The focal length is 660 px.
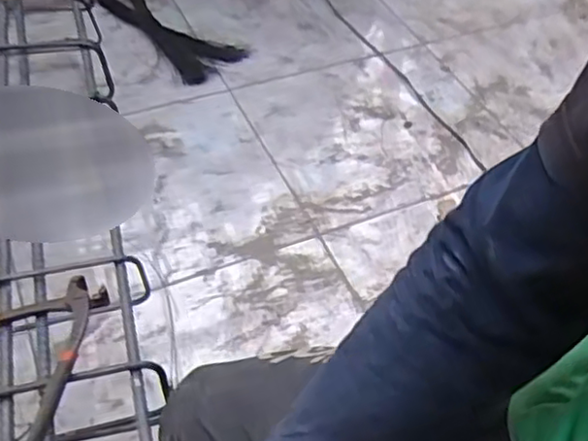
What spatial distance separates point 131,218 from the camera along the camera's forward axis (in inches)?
39.93

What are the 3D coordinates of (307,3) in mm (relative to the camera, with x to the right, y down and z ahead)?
(39, -453, 1478)

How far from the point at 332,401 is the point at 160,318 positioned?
1.789ft

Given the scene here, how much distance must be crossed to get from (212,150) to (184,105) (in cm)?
14.4

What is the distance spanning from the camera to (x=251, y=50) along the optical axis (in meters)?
1.36

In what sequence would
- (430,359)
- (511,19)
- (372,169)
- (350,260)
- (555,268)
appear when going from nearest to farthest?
1. (555,268)
2. (430,359)
3. (350,260)
4. (372,169)
5. (511,19)

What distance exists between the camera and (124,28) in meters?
1.43

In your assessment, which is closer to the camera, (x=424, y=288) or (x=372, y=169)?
(x=424, y=288)

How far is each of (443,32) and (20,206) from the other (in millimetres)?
872

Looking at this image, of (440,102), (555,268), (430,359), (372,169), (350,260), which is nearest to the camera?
(555,268)

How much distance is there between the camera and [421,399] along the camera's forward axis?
1.208 feet

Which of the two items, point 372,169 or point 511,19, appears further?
point 511,19

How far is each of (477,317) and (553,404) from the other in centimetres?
13.0

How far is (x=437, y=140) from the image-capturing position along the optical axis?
3.744 feet

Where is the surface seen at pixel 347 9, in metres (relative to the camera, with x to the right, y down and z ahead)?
(0.125, -0.446, 1.477)

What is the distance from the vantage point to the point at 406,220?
1.00 meters

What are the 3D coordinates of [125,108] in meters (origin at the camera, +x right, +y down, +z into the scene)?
(-0.290, -0.193, 1.287)

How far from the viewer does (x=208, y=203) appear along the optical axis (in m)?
1.06

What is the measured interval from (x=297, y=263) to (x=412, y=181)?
0.835 ft

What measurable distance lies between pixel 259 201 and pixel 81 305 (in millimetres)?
403

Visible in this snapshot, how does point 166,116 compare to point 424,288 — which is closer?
point 424,288

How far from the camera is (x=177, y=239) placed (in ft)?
3.30

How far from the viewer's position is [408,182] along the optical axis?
3.497 feet
